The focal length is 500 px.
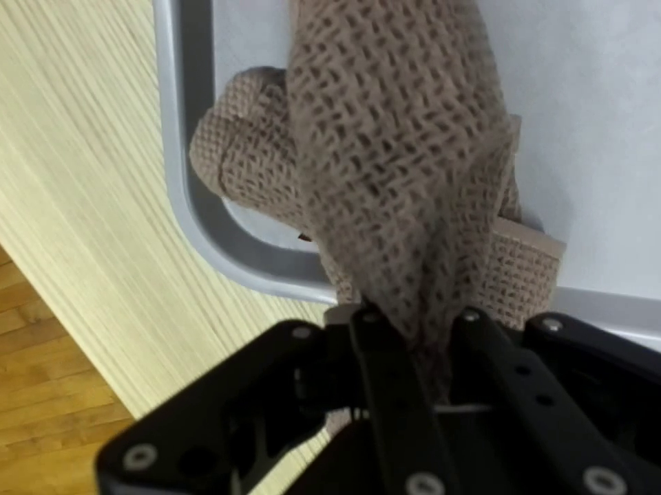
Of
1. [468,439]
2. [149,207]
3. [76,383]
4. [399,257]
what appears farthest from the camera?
[76,383]

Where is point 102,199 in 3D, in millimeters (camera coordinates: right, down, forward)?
(-124, -26, 266)

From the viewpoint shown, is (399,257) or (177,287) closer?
(399,257)

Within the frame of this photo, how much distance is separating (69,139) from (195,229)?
8.4 centimetres

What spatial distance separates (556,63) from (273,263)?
5.94 inches

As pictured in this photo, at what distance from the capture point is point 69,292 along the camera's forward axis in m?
0.30

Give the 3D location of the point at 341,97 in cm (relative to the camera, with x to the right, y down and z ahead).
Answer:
(0.3, -3.9, 13.1)

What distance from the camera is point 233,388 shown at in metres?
0.10

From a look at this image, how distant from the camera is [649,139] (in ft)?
0.69

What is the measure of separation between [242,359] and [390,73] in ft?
0.26

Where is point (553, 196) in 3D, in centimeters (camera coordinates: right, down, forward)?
(9.6, -2.2, 22.4)

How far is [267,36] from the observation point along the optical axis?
8.48 inches

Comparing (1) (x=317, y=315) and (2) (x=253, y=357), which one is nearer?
(2) (x=253, y=357)

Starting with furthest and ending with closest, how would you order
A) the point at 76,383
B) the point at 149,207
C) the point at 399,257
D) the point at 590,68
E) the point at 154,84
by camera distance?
the point at 76,383
the point at 149,207
the point at 154,84
the point at 590,68
the point at 399,257

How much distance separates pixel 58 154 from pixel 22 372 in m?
1.40

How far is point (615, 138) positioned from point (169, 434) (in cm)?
20.5

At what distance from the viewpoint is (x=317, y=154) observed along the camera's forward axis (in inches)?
5.30

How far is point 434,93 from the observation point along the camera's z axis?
0.13 m

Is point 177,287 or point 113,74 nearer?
point 113,74

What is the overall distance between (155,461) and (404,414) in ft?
0.14

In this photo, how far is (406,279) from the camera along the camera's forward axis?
13.1cm

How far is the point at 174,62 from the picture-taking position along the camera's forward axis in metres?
0.21

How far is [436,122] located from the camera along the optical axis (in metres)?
0.13
